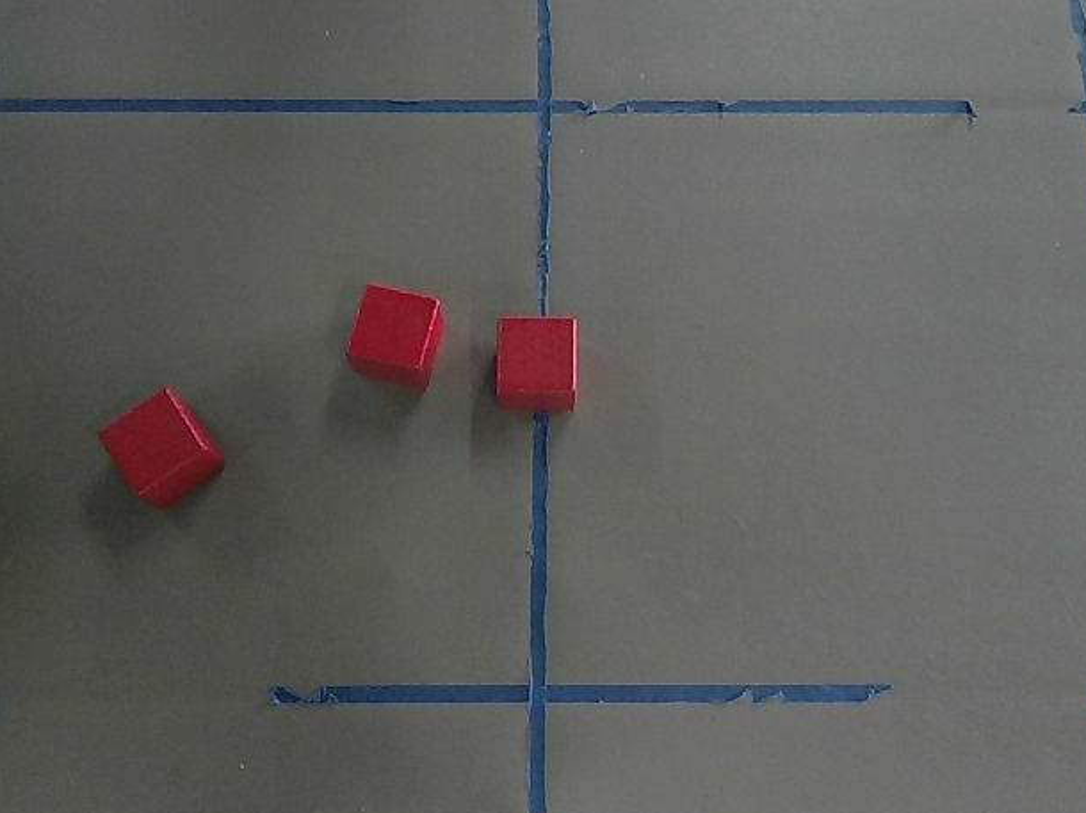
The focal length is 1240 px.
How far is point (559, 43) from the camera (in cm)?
91.7
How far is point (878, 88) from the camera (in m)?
0.904
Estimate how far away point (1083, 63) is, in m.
0.910
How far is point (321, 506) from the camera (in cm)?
79.5
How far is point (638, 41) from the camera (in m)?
0.919
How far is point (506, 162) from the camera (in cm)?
88.4
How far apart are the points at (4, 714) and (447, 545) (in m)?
0.282
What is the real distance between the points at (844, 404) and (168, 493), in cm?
44.0
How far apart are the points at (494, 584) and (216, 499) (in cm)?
18.6
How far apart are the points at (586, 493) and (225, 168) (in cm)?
34.4
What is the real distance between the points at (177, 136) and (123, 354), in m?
0.163
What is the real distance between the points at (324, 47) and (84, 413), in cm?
30.8
